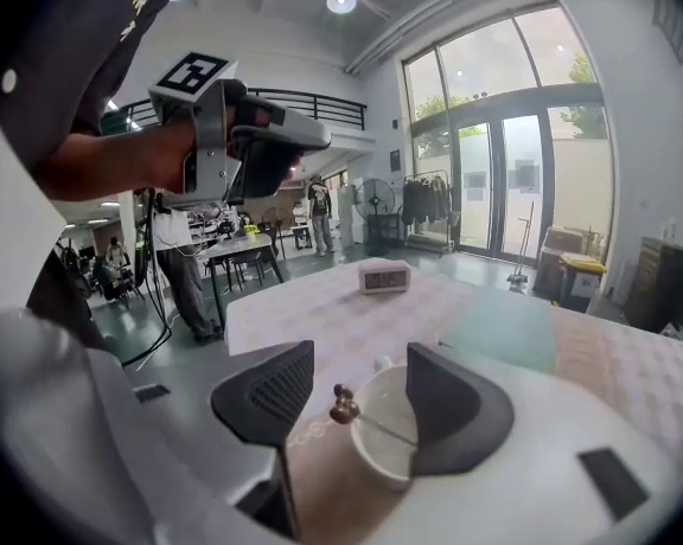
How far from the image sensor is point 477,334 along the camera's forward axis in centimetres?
23.4

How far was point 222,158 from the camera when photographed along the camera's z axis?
0.136m

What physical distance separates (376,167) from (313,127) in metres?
4.657

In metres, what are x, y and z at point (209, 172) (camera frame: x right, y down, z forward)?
(-0.129, -0.093, 0.136)

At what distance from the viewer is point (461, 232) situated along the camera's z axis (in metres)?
2.895

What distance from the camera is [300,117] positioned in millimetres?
147

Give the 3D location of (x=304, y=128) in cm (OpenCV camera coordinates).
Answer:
(-4.2, -15.0, 15.3)

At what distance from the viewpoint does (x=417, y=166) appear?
10.784ft

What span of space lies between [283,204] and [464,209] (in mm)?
5261

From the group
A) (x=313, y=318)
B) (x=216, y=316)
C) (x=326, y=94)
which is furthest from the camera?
(x=326, y=94)

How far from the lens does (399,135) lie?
308.7cm

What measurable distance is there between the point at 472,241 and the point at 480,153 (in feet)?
5.161

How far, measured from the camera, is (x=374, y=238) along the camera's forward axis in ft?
14.015

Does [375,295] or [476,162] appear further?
[476,162]

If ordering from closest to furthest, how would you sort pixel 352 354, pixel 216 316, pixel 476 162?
pixel 352 354 → pixel 216 316 → pixel 476 162

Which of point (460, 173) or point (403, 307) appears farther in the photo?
point (460, 173)

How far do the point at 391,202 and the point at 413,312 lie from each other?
3.710 metres

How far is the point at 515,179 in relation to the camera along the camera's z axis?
1.762 m

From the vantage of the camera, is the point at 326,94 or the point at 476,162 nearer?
the point at 476,162

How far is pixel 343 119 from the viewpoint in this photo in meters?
3.525

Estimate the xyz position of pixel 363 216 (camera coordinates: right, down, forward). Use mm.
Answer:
(523, -1366, 4153)

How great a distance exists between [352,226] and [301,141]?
15.639 ft

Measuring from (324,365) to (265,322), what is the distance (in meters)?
0.191
